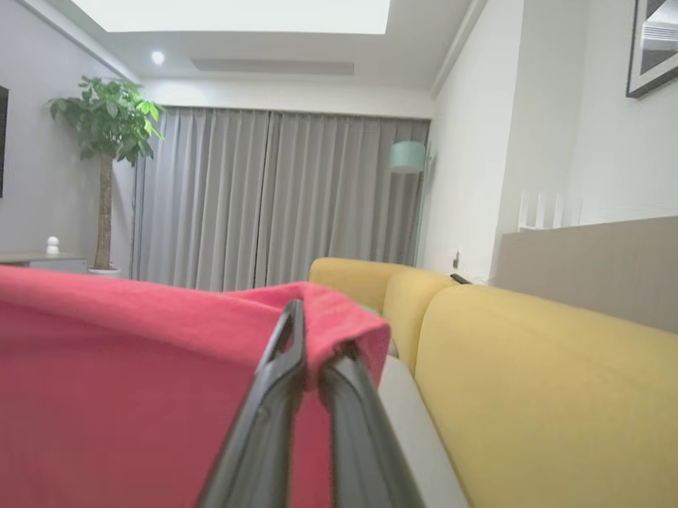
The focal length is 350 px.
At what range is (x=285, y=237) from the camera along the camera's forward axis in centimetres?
349.5

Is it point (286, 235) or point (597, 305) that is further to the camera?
point (286, 235)

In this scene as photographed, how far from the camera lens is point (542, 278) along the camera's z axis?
3.831 ft

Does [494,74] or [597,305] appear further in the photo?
[494,74]

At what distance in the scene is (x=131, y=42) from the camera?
2996 mm

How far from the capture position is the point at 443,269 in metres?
2.301

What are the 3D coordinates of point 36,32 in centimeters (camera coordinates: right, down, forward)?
(-216.1, -160.4, 233.8)

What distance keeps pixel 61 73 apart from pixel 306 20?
1.941 m

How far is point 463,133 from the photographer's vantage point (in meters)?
2.257

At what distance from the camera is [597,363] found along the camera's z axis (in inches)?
18.10

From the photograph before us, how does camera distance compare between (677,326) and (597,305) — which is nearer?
(677,326)

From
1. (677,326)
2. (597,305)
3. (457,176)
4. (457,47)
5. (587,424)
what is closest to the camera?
(587,424)

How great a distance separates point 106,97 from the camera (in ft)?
8.801

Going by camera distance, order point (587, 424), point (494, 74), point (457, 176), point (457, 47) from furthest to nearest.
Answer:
point (457, 47) > point (457, 176) > point (494, 74) > point (587, 424)

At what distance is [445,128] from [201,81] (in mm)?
2440

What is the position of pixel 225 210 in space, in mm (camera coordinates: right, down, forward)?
(-1161, -445, 3515)

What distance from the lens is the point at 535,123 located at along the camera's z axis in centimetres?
154.6

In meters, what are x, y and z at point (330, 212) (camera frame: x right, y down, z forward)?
(-0.086, -0.412, 3.489)

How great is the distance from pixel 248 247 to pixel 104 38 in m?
2.203

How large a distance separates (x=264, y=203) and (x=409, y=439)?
3.054m

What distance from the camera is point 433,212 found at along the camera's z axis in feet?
9.452

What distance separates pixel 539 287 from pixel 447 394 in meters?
0.517

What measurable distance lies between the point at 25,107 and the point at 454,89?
3.043 metres
